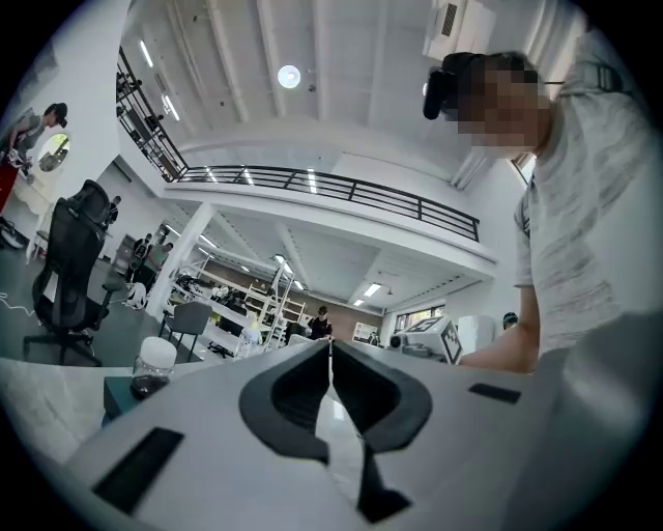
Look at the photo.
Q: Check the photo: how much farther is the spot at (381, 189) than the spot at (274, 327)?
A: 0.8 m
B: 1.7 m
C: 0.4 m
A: C
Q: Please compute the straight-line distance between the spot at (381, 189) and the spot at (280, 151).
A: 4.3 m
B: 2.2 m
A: A
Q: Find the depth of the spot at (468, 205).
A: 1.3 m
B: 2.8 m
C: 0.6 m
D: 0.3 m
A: B
